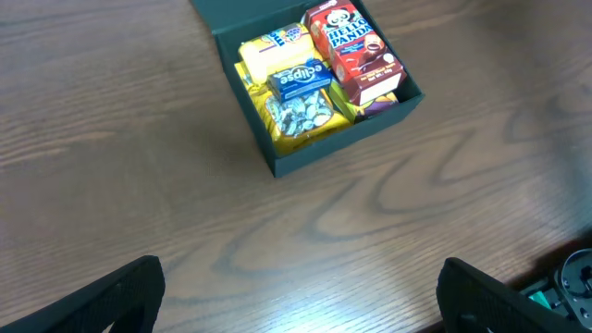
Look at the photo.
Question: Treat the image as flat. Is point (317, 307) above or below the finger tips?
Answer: below

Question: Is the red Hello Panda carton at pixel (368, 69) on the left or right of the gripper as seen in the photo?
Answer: right

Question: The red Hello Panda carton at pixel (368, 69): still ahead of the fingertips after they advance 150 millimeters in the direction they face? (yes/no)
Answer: yes

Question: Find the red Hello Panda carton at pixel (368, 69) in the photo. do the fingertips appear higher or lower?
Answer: lower

